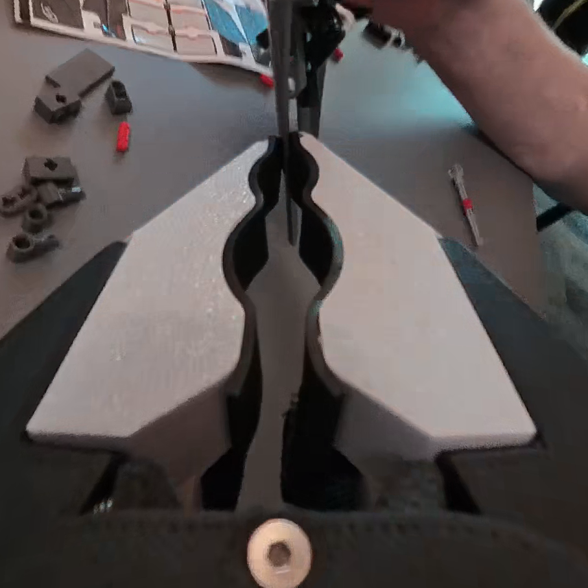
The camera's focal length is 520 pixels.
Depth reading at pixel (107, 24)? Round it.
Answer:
10 inches
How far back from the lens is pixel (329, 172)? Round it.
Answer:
4 inches
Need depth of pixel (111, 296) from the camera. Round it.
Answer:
3 inches
